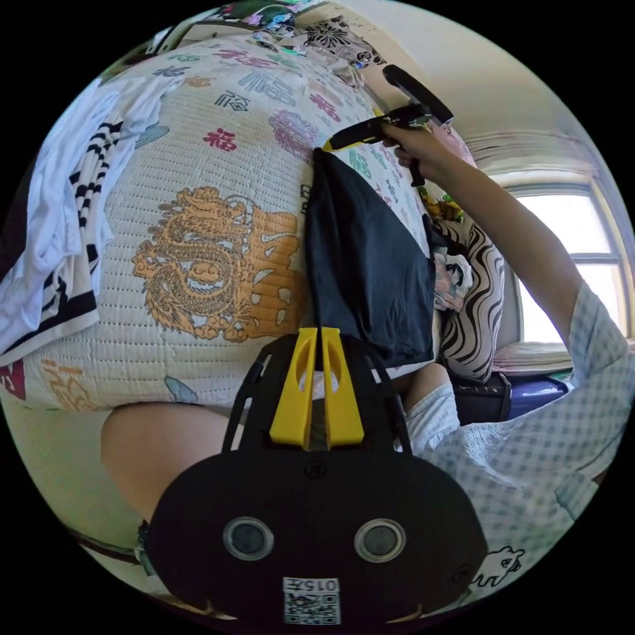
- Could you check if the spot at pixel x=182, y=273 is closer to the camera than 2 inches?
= No.
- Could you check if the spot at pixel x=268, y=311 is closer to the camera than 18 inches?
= Yes.
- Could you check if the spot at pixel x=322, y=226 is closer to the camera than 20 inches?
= Yes.
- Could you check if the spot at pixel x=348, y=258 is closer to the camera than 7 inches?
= No.
